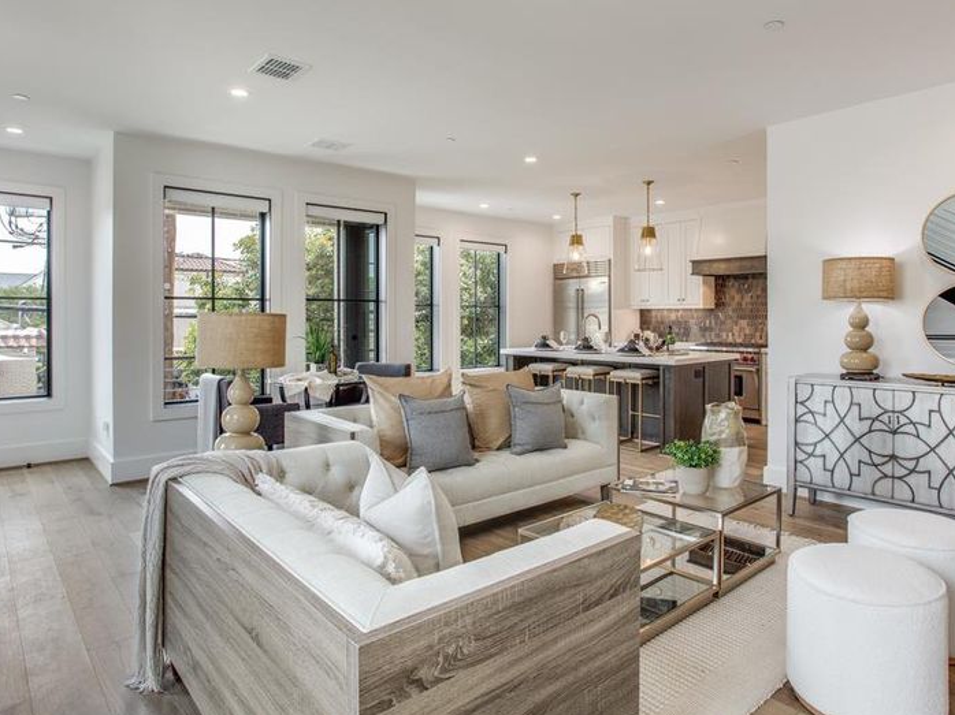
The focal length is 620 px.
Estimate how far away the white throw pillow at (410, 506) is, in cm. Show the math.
Opposite edges: (368, 470), (462, 562)
True size ≈ 34.4 cm
Apparent size = √((462 − 368)² + (562 − 470)²) = 132 px
Depth = focal length × true size ÷ apparent size = 620 × 34.4 ÷ 132 = 161.6 cm
